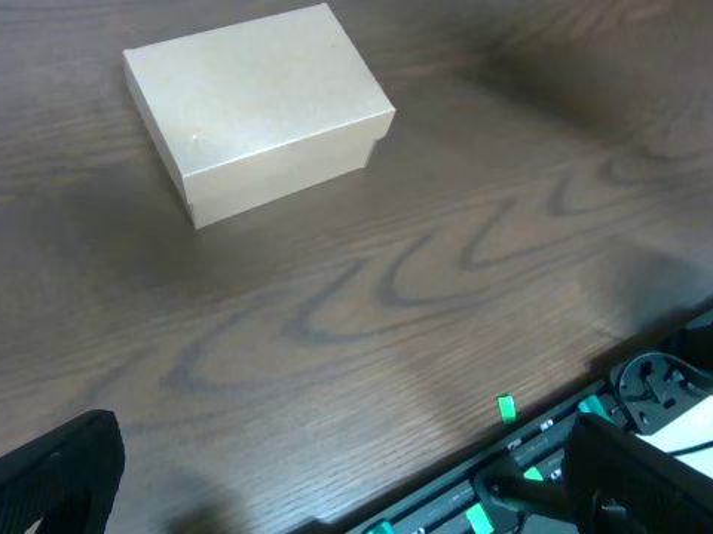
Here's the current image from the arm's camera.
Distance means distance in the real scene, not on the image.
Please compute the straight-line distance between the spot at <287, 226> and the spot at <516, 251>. Around 9.8 inches.
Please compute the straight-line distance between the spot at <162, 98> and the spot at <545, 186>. Around 16.7 inches.
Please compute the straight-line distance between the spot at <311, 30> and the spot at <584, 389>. Around 16.9 inches.
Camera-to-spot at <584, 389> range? Around 18.7 inches.
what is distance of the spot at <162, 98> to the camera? Around 15.0 inches.
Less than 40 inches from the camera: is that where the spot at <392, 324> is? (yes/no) Yes.
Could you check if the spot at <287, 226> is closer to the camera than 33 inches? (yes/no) Yes.
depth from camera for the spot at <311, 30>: Around 17.4 inches.
